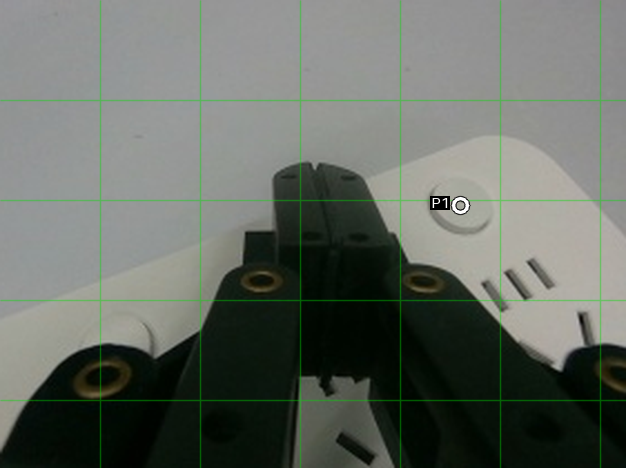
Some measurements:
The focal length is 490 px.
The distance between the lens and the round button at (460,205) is 5 inches.
